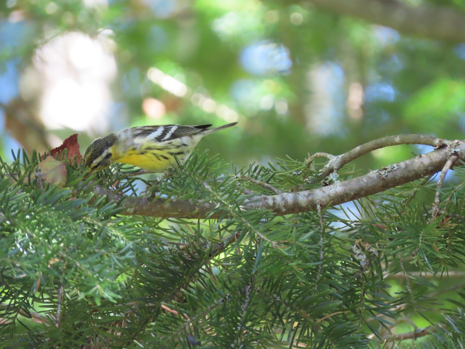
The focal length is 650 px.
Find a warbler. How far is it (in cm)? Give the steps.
Location: (147, 146)
Opposite edges: (84, 157), (236, 122)
Size in the image = √((236 - 84)² + (157 - 122)²) = 156 px
Actual size ≈ 11.3 cm
Depth = focal length × actual size / size in the image = 650 × 11.3 / 156 = 47.1 cm
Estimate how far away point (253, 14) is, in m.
0.681
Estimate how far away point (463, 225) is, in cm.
30.7
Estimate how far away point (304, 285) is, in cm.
28.7
